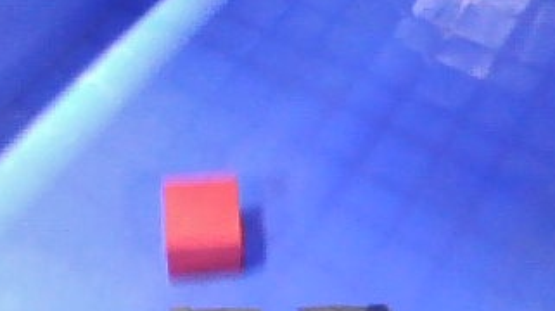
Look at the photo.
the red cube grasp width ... 3.8 centimeters.
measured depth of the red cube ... 39.7 centimeters.
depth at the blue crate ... 44.7 centimeters.
